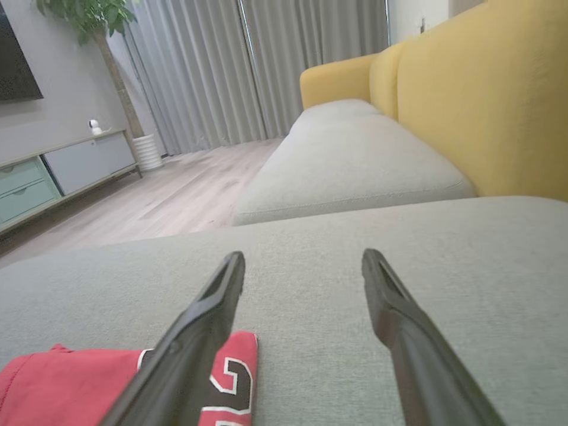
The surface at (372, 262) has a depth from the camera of 0.10 m.
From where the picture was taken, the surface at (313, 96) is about 2.83 m away.
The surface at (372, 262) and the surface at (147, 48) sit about 4.42 m from each other.
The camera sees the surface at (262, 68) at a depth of 3.58 m.
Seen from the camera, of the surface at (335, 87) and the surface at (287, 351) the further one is the surface at (335, 87).
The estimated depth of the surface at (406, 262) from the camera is 0.30 m.
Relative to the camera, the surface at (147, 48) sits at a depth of 3.68 m.
